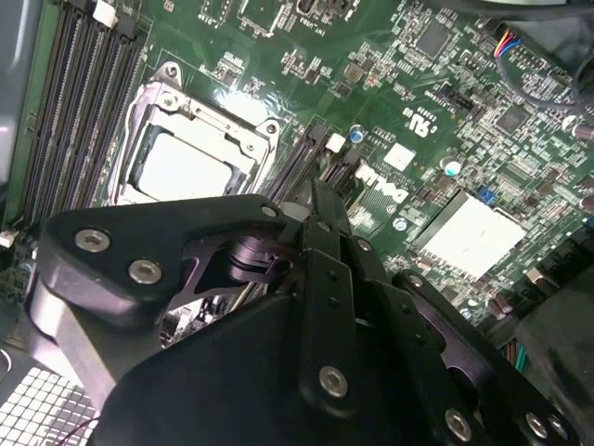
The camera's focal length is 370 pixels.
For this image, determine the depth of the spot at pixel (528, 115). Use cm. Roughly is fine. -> approx. 18 centimeters
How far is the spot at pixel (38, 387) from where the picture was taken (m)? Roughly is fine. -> approx. 0.23 meters
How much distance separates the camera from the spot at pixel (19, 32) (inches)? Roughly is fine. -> approx. 7 inches
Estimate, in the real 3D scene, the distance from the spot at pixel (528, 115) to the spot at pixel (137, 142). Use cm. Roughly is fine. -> approx. 20 centimeters
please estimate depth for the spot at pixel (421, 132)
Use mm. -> approx. 190 millimeters
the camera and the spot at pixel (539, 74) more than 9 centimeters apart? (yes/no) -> yes
